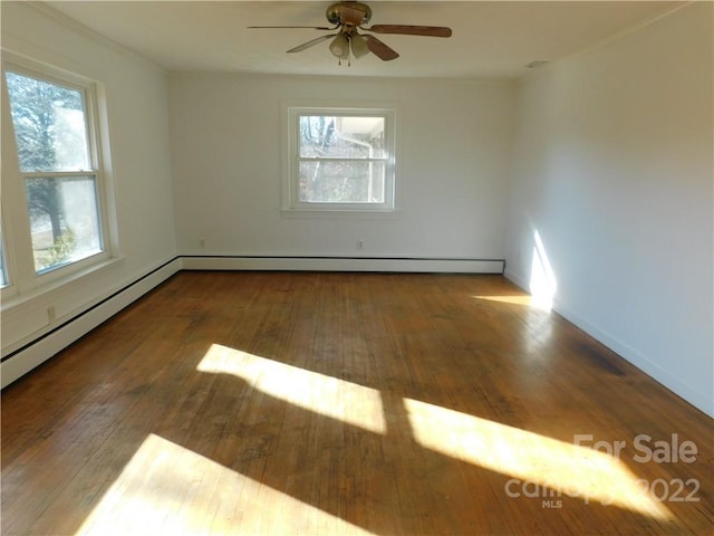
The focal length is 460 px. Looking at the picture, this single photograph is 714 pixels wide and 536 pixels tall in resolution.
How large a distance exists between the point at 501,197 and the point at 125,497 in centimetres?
515

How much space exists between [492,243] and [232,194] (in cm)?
336

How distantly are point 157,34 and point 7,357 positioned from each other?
8.65ft

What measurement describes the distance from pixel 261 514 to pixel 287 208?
14.3 feet

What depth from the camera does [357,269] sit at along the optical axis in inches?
237

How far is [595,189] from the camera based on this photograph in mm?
3842

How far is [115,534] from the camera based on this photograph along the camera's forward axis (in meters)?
1.76

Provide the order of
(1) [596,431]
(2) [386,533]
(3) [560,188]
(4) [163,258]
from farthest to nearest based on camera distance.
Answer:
(4) [163,258]
(3) [560,188]
(1) [596,431]
(2) [386,533]

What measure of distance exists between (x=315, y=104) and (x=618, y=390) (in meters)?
4.35

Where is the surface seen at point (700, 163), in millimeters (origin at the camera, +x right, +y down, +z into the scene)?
(2018, -614, 2734)

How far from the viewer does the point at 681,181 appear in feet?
9.45

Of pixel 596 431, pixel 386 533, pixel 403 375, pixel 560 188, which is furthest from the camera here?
pixel 560 188

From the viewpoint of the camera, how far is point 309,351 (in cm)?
349

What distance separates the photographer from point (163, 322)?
406 cm

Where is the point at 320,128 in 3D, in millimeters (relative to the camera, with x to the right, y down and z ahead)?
(-446, -1708, 5715)

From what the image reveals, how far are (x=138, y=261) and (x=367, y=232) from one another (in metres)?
2.68

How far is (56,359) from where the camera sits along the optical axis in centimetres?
326

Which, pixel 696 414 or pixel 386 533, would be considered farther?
pixel 696 414

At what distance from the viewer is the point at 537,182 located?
5.00 meters

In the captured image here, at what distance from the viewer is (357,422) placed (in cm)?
254

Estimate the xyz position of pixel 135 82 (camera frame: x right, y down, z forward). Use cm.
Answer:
(-220, -184, 461)

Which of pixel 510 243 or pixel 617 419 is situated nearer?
pixel 617 419

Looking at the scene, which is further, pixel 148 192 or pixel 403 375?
pixel 148 192
